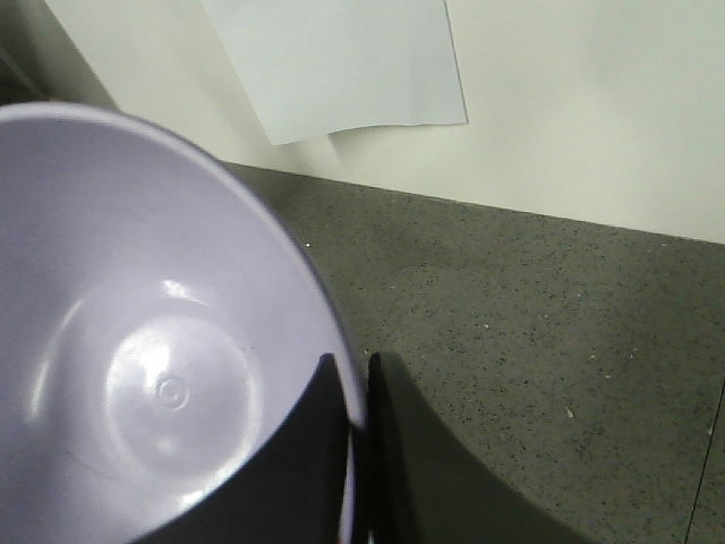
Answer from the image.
**how much further is point (556, 353) than point (9, 502) from the cam
[A] 114.5 cm [B] 61.1 cm [C] 32.6 cm [D] 214.6 cm**
[C]

**I want to know how far point (250, 272) is from the camera.
[A] 13.5 cm [B] 21.7 cm [C] 34.9 cm**
[A]

**Roughly how far is point (417, 127) from point (574, 90) in the actual scene?
[A] 16.7 cm [B] 27.3 cm**
[A]

**Quick one: depth of point (574, 90)?
[A] 44.4 cm [B] 175.6 cm [C] 88.3 cm [D] 22.4 cm**
[A]

